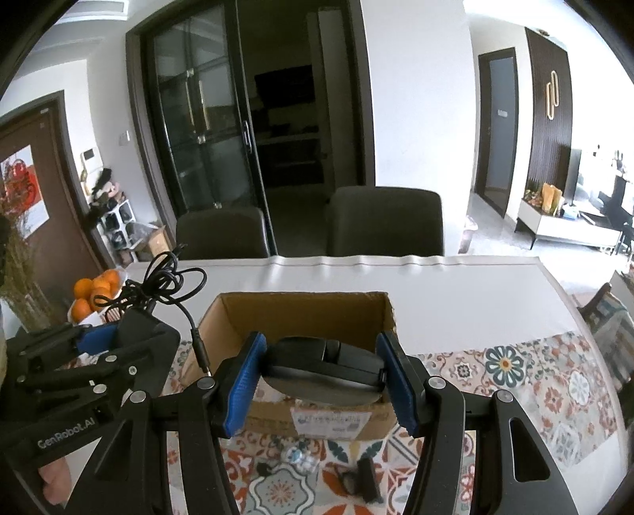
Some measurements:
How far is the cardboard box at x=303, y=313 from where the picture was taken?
The cardboard box at x=303, y=313 sits about 32.6 centimeters away.
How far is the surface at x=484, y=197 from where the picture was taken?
The surface at x=484, y=197 sits about 282.3 centimeters away.
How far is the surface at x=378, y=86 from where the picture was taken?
The surface at x=378, y=86 sits about 95.5 centimeters away.
